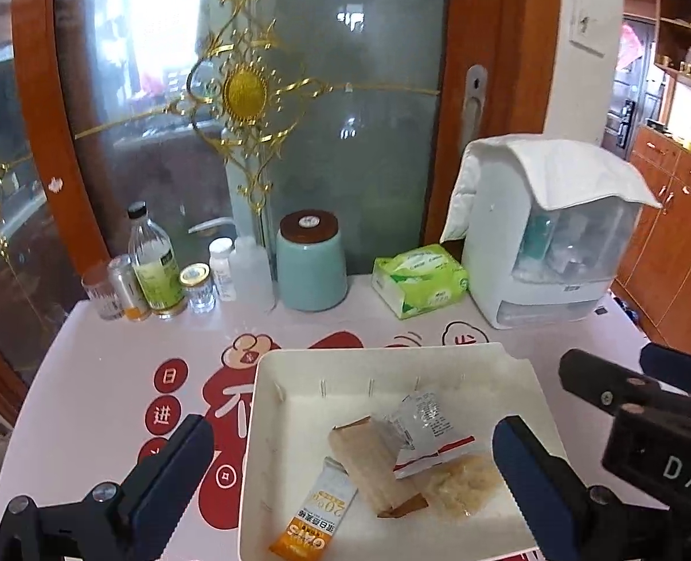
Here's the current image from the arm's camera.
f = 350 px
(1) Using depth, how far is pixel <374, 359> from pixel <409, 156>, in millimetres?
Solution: approx. 341 mm
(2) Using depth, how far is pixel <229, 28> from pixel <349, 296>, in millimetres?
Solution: approx. 460 mm
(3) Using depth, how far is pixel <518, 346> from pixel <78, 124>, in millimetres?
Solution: approx. 784 mm
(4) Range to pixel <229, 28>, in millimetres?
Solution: approx. 377 mm
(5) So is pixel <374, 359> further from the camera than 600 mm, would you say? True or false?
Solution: false
